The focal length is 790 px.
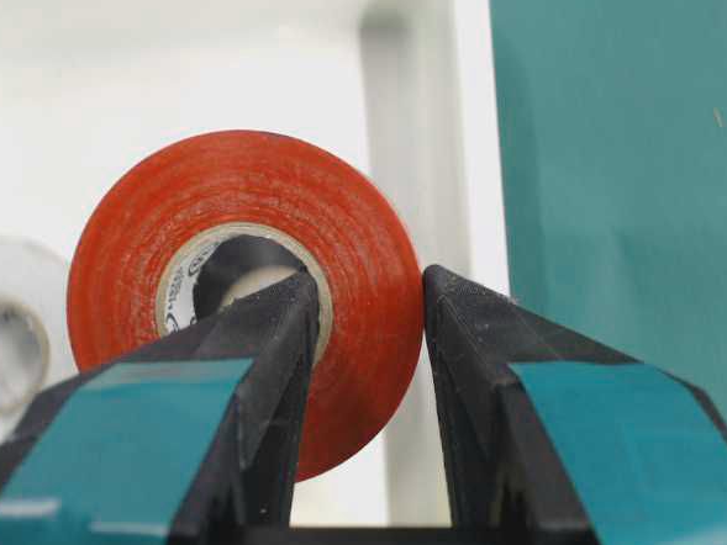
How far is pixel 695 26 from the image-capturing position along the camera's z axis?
246 millimetres

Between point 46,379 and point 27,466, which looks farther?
point 46,379

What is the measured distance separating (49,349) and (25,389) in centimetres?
1.7

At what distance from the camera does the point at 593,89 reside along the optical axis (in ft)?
0.815

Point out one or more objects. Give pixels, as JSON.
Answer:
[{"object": "red tape roll", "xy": [245, 291]}]

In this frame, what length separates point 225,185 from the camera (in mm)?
153

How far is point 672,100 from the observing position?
0.245 meters

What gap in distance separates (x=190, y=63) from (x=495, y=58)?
0.103m

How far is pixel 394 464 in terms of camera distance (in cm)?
24.6

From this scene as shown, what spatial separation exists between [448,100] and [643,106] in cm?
6.6

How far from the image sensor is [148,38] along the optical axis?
26.7 cm

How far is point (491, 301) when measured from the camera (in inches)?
4.84

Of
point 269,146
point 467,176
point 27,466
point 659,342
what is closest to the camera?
point 27,466

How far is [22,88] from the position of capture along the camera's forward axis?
0.899 feet

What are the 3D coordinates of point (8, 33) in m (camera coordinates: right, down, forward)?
(-0.122, -0.082, 0.264)

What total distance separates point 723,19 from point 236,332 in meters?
0.209

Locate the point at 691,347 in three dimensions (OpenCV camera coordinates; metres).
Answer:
(0.099, 0.022, 0.238)

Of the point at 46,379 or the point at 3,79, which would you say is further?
the point at 3,79
